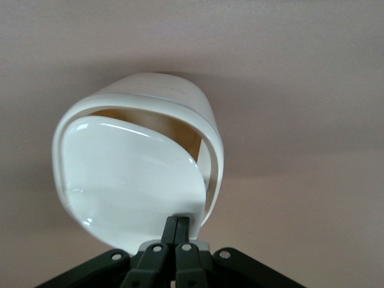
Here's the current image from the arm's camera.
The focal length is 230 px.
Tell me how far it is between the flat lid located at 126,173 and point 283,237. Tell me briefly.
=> Roughly 33.2 centimeters in a straight line.
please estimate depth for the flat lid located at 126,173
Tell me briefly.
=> It's about 17.0 centimeters away.
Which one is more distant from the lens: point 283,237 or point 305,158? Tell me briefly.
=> Point 283,237, I'd say.
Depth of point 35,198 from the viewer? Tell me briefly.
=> It's 36.4 centimeters away.
